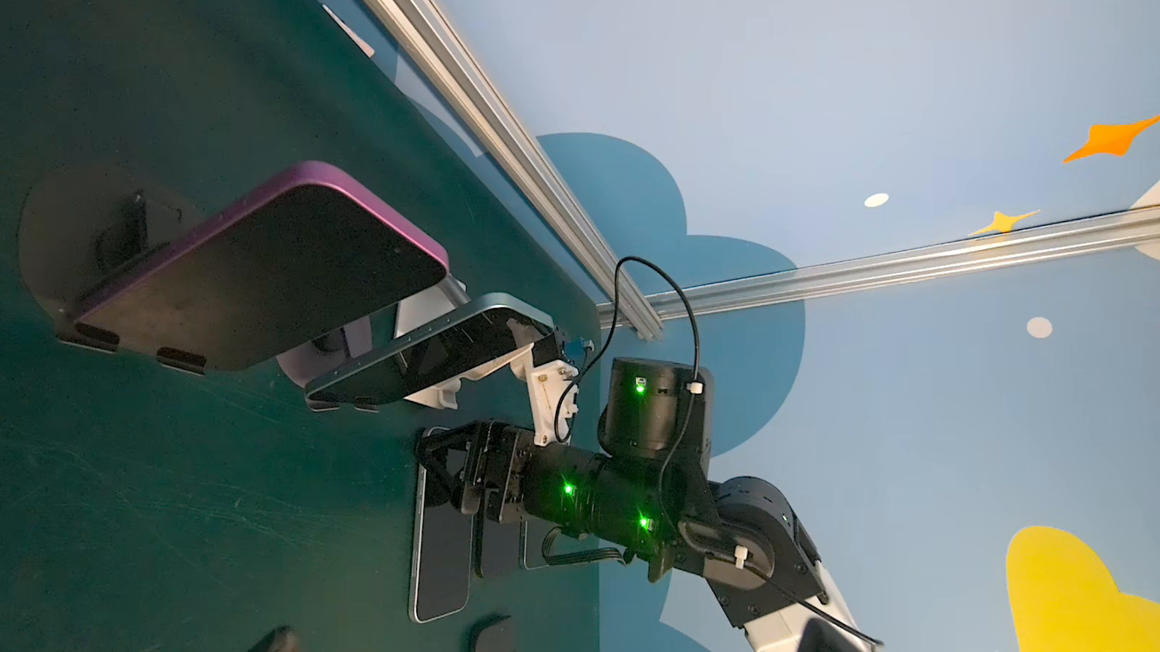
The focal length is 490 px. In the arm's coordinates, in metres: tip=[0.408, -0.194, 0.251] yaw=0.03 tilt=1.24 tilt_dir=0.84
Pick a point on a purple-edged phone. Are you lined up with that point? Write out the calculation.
Purple-edged phone: at (282, 258)
Spot straight below the gripper: (5, 589)
Gap right in the picture: about 0.007 m
Gap up in the picture: about 0.106 m
Picture right, in the arm's axes = (cos(yaw), sin(yaw)) = (cos(0.03), sin(0.03)) = (1.000, 0.030)
Picture up, in the arm's axes = (-sin(yaw), cos(yaw)) = (-0.030, 1.000)
Move = gap right * picture right + gap up * picture up = 0.007 * (1.000, 0.030) + 0.106 * (-0.030, 1.000) = (0.004, 0.106) m
New position = tip + move = (0.408, -0.194) + (0.004, 0.106) = (0.412, -0.088) m
Distance to move = sqrt(0.004^2 + 0.106^2) = 0.106 m
Lined up (within 0.02 m)? 0.106 >= 0.02, so no
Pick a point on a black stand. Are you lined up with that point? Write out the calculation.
Black stand: at (85, 234)
Spot straight below the gripper: (5, 589)
Gap right in the picture: about -0.006 m, ignoring height (the point only appears right of the landing spot because of the viewpoint)
Gap up in the picture: about 0.141 m
Picture right, in the arm's axes = (cos(yaw), sin(yaw)) = (cos(0.03), sin(0.03)) = (1.000, 0.030)
Picture up, in the arm's axes = (-sin(yaw), cos(yaw)) = (-0.030, 1.000)
Move = gap right * picture right + gap up * picture up = -0.006 * (1.000, 0.030) + 0.141 * (-0.030, 1.000) = (-0.010, 0.141) m
New position = tip + move = (0.408, -0.194) + (-0.010, 0.141) = (0.398, -0.053) m
Distance to move = sqrt((-0.010)^2 + 0.141^2) = 0.141 m
Lined up (within 0.02 m)? 0.141 >= 0.02, so no
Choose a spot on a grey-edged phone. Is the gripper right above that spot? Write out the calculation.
Grey-edged phone: at (435, 347)
Spot straight below the gripper: (5, 589)
Gap right in the picture: about 0.110 m
Gap up in the picture: about 0.107 m
Picture right, in the arm's axes = (cos(yaw), sin(yaw)) = (cos(0.03), sin(0.03)) = (1.000, 0.030)
Picture up, in the arm's axes = (-sin(yaw), cos(yaw)) = (-0.030, 1.000)
Move = gap right * picture right + gap up * picture up = 0.110 * (1.000, 0.030) + 0.107 * (-0.030, 1.000) = (0.107, 0.110) m
New position = tip + move = (0.408, -0.194) + (0.107, 0.110) = (0.515, -0.084) m
Distance to move = sqrt(0.107^2 + 0.110^2) = 0.153 m
Lined up (within 0.02 m)? 0.153 >= 0.02, so no
